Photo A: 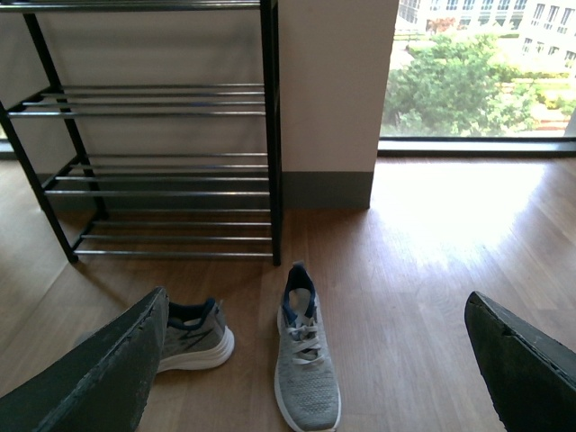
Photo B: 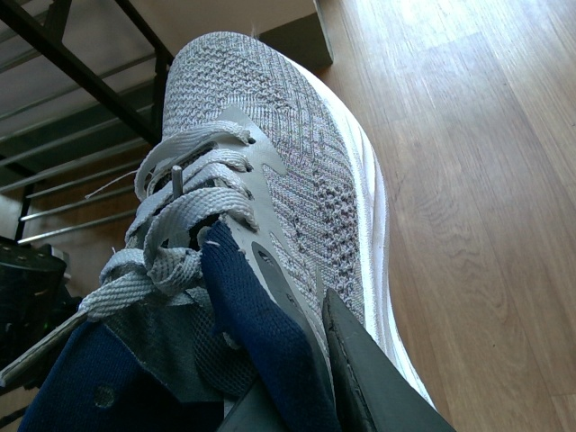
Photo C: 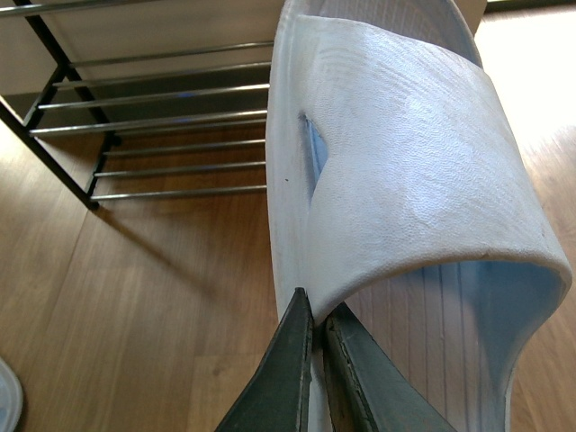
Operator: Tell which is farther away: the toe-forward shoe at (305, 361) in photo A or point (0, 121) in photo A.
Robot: point (0, 121) in photo A
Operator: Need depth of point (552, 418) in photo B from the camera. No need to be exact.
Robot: Roughly 443 millimeters.
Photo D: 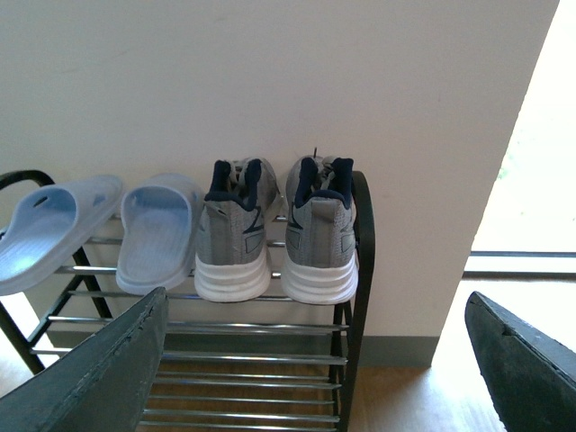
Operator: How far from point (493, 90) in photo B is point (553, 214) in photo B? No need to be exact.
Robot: Close to 230 millimeters.
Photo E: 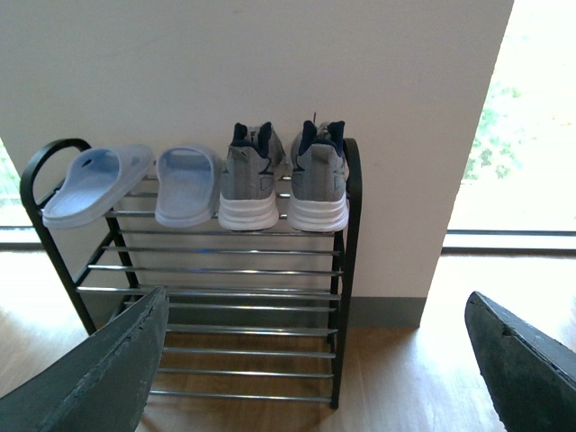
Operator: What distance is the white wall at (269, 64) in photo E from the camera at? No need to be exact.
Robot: I'd estimate 520 millimeters.
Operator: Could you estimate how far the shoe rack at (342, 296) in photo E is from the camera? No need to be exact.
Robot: It's roughly 552 millimeters from the lens.
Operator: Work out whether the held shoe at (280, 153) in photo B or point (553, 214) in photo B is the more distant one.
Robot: Point (553, 214) in photo B is the more distant one.
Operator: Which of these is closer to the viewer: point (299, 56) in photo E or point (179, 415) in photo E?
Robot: Pretty sure it's point (299, 56) in photo E.
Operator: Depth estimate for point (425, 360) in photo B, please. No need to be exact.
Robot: 504 millimeters.
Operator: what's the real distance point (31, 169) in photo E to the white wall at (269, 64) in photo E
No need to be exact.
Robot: 355 millimeters or so.
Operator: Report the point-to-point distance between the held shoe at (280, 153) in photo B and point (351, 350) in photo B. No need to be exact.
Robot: About 77 millimeters.
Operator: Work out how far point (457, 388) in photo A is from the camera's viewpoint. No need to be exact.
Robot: 606 millimeters or so.
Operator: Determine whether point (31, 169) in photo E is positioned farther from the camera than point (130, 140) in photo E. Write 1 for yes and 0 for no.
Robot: 0
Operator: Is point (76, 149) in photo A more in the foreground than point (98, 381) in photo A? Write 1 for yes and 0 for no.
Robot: 0
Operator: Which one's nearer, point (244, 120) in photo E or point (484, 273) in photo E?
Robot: Point (244, 120) in photo E sits closer.
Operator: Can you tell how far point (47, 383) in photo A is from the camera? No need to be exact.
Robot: The depth is 64 millimeters.
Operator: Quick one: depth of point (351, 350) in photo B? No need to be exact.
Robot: The depth is 72 millimeters.
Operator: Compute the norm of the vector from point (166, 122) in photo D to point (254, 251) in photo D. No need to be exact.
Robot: It's about 296 millimeters.
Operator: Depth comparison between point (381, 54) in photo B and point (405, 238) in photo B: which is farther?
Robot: I think point (381, 54) in photo B.
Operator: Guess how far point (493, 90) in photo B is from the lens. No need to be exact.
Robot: I'd estimate 594 millimeters.
